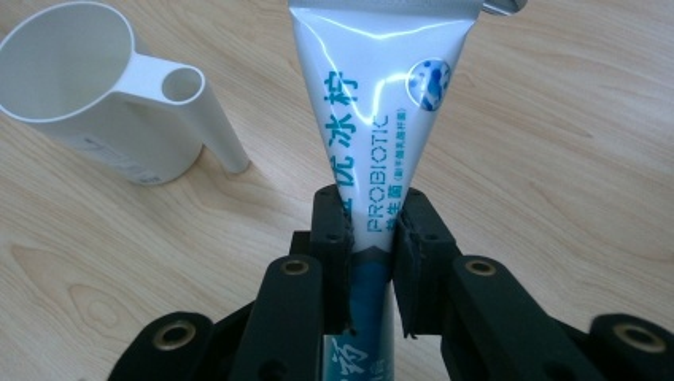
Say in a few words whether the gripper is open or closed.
Closed on an object
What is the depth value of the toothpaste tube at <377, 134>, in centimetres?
Roughly 7.9 centimetres.
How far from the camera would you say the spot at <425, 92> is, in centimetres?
Roughly 7.7 centimetres.
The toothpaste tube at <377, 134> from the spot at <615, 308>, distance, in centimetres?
Roughly 22.7 centimetres.
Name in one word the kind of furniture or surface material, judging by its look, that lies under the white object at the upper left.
Wood
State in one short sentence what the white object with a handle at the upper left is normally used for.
It is normally used for holding water or other drinks.
